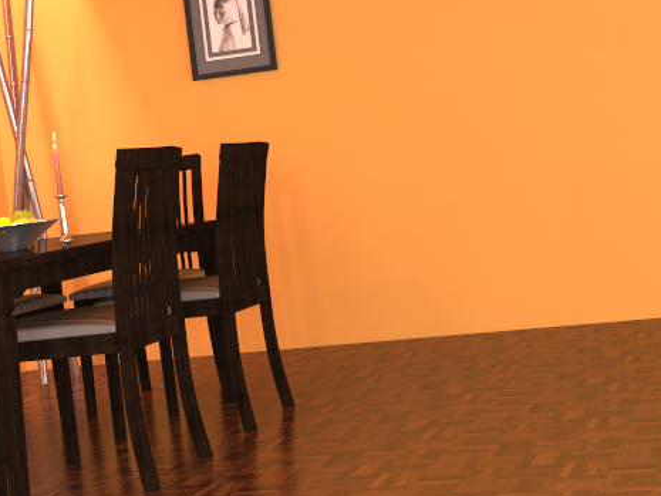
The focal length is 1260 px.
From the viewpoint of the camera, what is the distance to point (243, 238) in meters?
3.70

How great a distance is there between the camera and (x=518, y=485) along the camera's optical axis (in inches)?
103

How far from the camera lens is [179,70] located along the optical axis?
5.15 meters

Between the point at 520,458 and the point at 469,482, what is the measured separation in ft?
0.63

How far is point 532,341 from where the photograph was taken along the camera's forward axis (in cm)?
446

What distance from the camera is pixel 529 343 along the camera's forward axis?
14.6ft

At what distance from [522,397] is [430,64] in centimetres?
171

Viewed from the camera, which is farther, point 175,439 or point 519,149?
point 519,149

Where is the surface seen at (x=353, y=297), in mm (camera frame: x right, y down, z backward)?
(92, 194, -4999)

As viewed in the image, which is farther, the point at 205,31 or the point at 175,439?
the point at 205,31

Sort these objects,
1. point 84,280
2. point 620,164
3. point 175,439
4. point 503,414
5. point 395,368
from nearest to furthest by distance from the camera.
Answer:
point 503,414, point 175,439, point 395,368, point 620,164, point 84,280

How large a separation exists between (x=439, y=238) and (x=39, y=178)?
174 centimetres

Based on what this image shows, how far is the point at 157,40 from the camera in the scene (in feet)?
17.0

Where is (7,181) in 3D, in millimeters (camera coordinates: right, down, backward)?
(-1342, -286, -5455)

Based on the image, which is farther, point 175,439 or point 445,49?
point 445,49

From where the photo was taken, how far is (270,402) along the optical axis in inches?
156

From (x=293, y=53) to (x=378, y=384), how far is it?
5.10 ft

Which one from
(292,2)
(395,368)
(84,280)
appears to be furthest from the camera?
(84,280)

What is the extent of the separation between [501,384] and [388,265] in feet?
4.15

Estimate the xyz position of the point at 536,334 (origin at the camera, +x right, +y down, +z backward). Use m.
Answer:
(0.76, 0.32, -4.61)

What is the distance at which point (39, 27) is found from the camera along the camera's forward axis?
210 inches

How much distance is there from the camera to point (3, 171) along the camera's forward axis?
17.9 ft

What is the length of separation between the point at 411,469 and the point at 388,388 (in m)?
1.05
